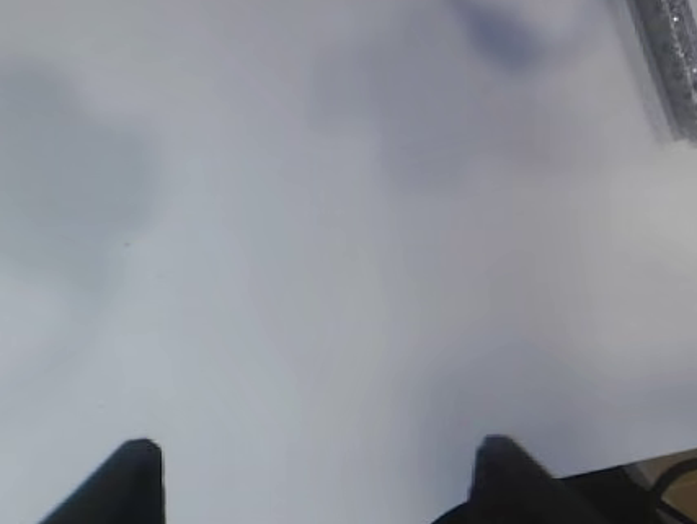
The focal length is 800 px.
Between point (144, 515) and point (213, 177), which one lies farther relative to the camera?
point (213, 177)

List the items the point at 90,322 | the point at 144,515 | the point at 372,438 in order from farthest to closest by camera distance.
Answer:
the point at 372,438
the point at 90,322
the point at 144,515

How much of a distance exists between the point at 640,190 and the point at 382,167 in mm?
92

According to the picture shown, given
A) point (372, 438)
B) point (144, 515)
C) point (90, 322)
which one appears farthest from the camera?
point (372, 438)

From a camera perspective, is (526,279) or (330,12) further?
(526,279)

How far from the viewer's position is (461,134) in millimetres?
263

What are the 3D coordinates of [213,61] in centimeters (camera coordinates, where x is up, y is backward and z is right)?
(6.0, -24.0, -4.1)

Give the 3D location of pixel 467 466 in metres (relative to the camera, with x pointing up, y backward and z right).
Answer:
(-0.071, -0.281, 0.041)

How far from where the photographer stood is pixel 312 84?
249 millimetres

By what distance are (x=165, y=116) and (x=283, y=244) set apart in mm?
53

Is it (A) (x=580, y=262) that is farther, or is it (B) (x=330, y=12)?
(A) (x=580, y=262)

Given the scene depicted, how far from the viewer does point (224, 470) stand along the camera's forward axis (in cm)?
25.8

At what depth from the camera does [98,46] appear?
231 millimetres

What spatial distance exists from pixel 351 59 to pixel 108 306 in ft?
0.349

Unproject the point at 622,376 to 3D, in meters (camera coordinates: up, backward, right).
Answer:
(-0.041, -0.291, 0.097)

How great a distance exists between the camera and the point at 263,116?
0.246 metres

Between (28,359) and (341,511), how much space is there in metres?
0.114

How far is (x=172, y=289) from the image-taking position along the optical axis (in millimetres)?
246

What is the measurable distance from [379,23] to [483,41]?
35mm

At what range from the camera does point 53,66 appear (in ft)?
0.751

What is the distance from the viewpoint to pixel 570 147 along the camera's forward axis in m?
0.273

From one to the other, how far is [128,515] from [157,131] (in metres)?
0.162

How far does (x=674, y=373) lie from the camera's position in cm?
29.6
